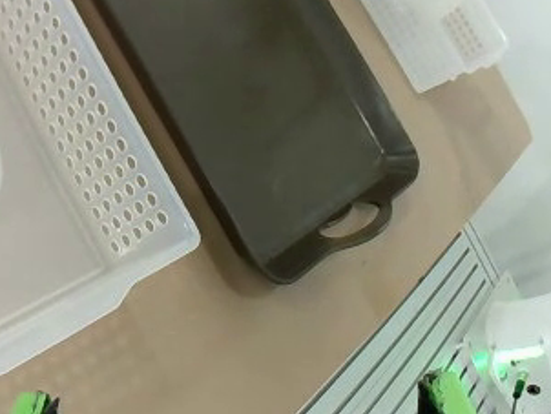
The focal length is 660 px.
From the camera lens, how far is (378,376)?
76.4cm

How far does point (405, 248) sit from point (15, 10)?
1.402 ft

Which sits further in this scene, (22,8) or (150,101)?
(150,101)

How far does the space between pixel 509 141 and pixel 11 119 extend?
76.3 centimetres

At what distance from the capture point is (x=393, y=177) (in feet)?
2.124

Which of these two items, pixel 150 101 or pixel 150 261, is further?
pixel 150 101

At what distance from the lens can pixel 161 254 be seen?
35.1 centimetres

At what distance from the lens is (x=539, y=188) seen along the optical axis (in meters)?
1.684

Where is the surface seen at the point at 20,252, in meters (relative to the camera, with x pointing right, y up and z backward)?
(-0.147, -0.027, -0.363)

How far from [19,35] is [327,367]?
332 mm

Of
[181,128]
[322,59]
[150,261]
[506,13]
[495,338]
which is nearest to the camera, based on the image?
[150,261]

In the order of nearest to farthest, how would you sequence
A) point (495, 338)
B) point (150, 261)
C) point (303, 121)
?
point (150, 261) → point (303, 121) → point (495, 338)

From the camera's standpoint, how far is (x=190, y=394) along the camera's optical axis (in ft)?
1.346

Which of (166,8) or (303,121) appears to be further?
(303,121)

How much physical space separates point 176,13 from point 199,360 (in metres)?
0.284

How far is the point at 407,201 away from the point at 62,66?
413 mm

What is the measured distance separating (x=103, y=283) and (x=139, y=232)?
0.038m

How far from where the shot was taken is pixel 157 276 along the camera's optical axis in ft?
1.405

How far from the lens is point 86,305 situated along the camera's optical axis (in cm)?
32.5

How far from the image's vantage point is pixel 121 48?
0.471 m

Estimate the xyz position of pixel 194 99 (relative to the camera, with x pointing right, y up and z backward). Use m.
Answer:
(-0.062, 0.084, -0.508)

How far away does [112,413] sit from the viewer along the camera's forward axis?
367mm

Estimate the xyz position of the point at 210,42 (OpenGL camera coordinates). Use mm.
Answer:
(-53, 139, -547)
